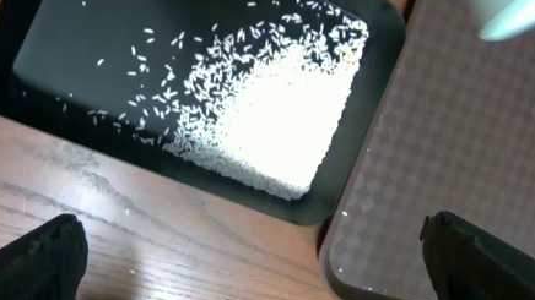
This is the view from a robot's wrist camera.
| the black tray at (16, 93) from gripper fingertips | 0.264 m |
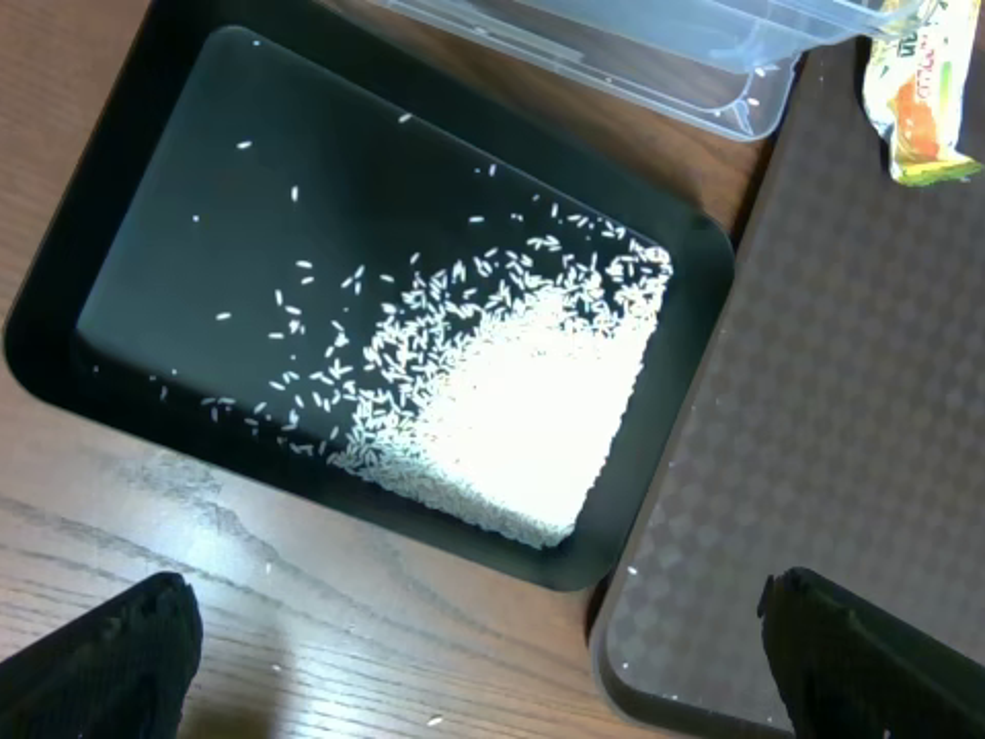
| the black tray at (300, 85) from gripper fingertips | 0.277 m |
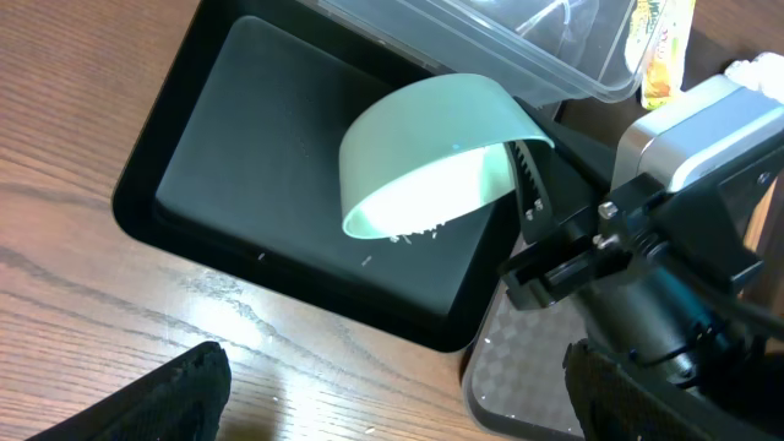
| the black tray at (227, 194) from gripper fingertips | 0.247 m |
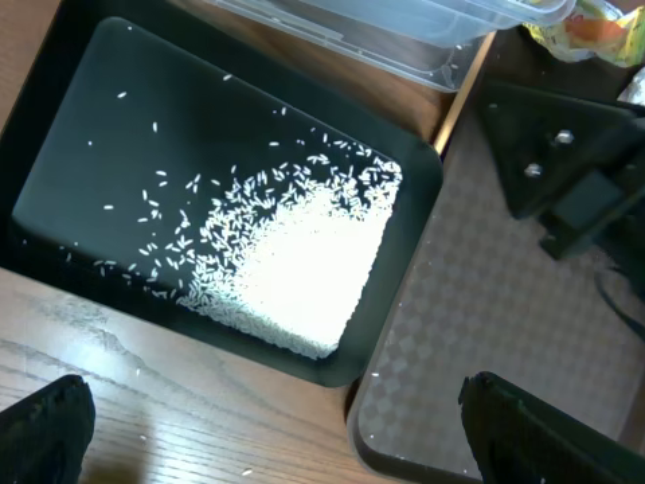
| the black tray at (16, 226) from gripper fingertips | 0.265 m |
